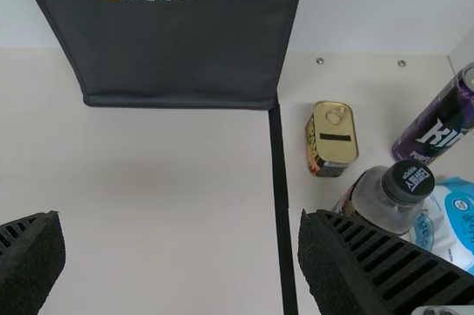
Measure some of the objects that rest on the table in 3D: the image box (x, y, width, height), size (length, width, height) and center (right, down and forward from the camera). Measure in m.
- gold rectangular tin can: [305, 101, 54, 76], [0.103, 0.062, 0.046], [0.129, -0.021, 0.513] m

